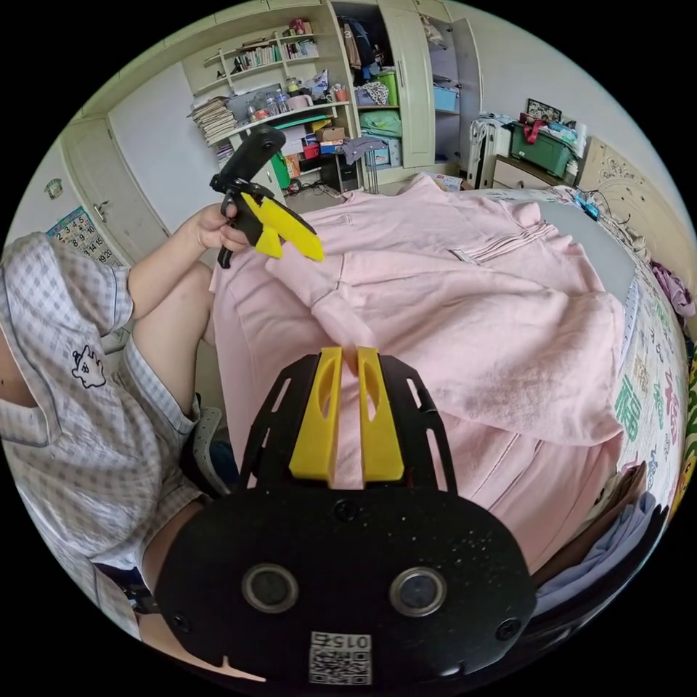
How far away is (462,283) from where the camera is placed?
0.788 ft

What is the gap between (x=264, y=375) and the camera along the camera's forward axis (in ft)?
0.708

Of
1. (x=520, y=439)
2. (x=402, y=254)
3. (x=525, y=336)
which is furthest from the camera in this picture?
(x=402, y=254)

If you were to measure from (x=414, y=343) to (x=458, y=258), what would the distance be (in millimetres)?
184

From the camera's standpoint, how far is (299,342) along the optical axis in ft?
0.722

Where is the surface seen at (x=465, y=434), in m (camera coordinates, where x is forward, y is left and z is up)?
(0.157, -0.107, -0.072)

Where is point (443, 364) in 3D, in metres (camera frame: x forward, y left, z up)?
(0.184, -0.094, -0.010)

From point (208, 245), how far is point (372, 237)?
0.888 ft

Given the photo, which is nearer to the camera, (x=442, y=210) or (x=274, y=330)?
(x=274, y=330)

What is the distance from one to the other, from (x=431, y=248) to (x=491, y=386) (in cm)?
23.1

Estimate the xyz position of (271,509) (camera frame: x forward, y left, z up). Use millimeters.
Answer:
(44, 20, -42)

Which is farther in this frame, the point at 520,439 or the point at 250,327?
the point at 250,327

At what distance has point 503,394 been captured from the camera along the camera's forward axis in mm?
158

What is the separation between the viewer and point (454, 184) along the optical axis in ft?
4.072

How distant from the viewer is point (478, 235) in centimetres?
29.5

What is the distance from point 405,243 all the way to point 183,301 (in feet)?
1.392

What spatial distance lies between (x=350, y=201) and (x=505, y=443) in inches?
21.32

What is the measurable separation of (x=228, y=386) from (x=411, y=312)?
9.51 inches

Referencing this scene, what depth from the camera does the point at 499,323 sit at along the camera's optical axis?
0.640 ft

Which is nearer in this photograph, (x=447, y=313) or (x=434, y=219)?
(x=447, y=313)

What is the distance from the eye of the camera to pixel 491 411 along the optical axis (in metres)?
0.150

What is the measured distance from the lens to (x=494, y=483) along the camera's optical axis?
0.411 ft

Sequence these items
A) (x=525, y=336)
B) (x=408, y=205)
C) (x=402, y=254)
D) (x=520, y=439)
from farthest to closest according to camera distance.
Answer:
(x=408, y=205) > (x=402, y=254) > (x=525, y=336) > (x=520, y=439)
